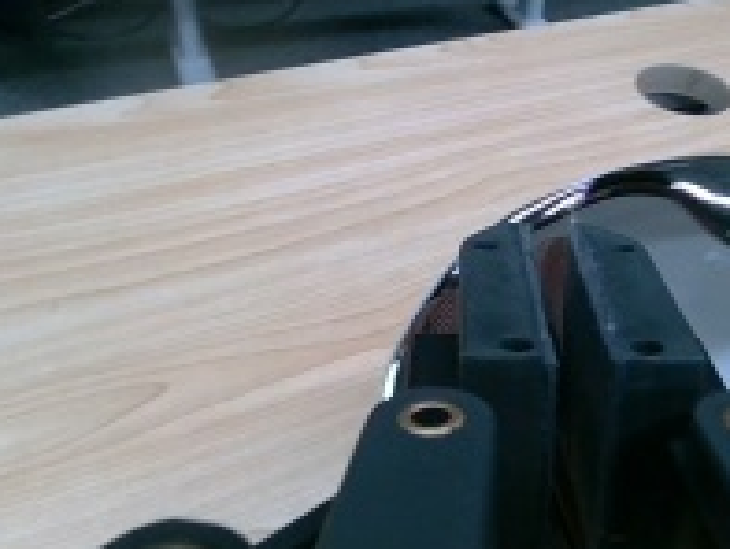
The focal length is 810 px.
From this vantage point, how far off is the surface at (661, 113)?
37.7 centimetres or so.
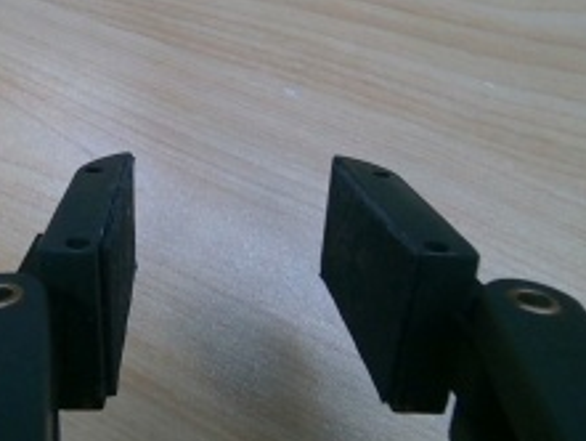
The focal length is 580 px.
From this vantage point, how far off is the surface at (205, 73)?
16.1 centimetres or so.
